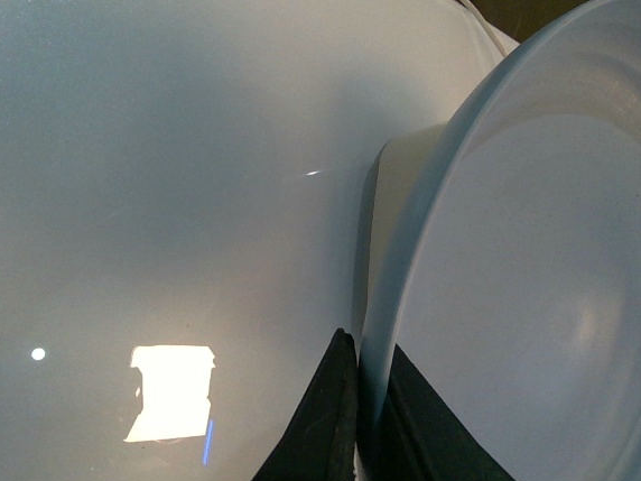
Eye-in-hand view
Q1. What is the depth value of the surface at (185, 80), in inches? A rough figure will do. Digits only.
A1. 14

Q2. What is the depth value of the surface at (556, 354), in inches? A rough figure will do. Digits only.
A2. 6

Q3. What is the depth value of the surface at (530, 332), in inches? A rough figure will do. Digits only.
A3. 6

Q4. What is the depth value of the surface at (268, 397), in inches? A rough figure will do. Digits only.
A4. 15

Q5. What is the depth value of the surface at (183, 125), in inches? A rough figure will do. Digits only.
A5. 14

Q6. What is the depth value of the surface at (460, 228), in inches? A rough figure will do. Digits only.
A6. 5

